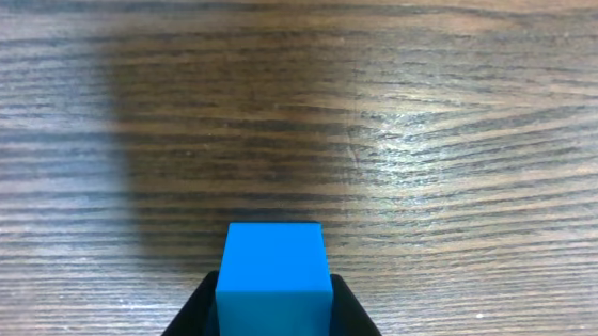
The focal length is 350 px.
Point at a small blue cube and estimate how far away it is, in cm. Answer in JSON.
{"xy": [272, 291], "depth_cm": 7.6}
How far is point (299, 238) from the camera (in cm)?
9.2
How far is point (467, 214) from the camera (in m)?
0.098
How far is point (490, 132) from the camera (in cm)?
8.7
